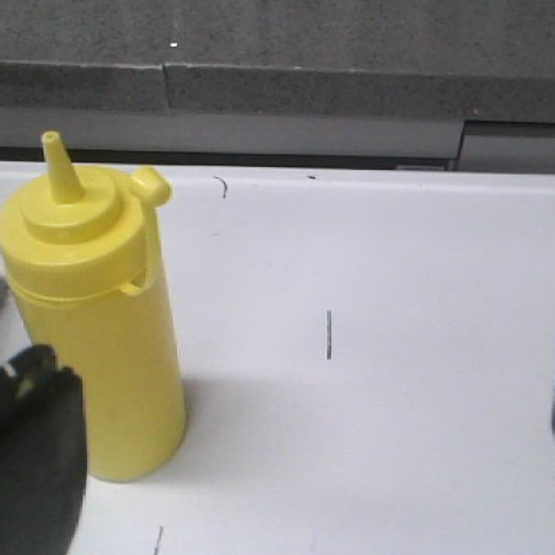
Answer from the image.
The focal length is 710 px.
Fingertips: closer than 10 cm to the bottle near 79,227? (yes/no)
No.
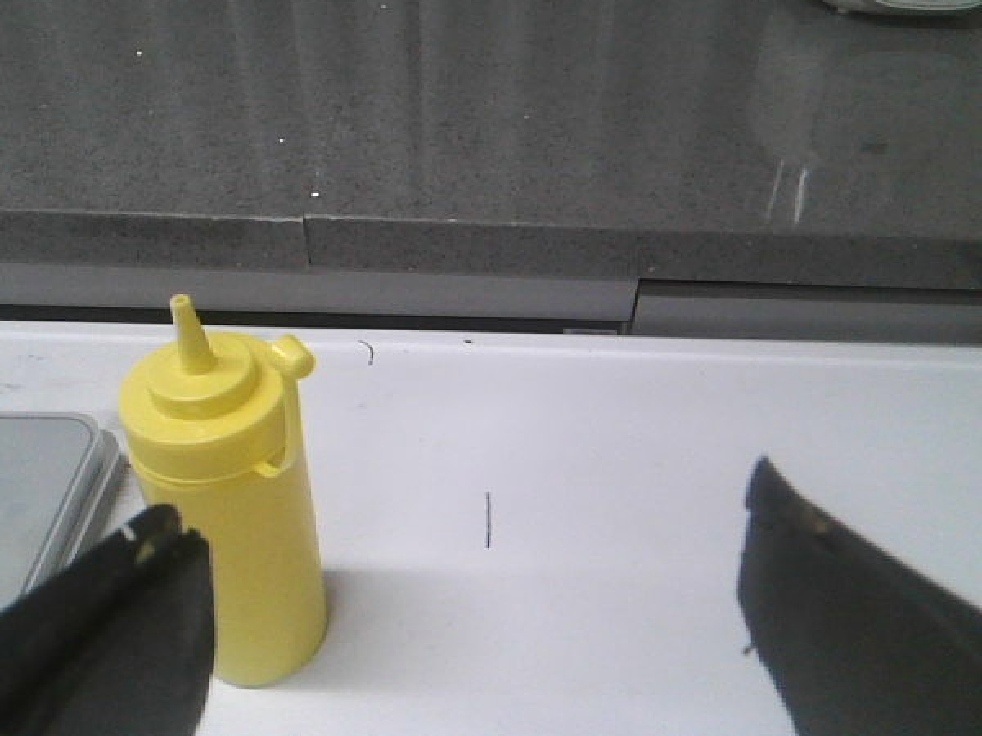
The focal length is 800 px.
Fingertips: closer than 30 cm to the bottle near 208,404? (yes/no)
Yes.
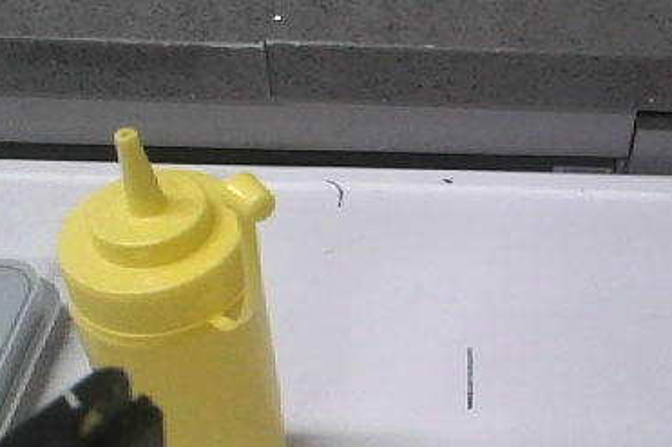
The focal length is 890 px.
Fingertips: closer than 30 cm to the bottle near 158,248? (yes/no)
Yes.
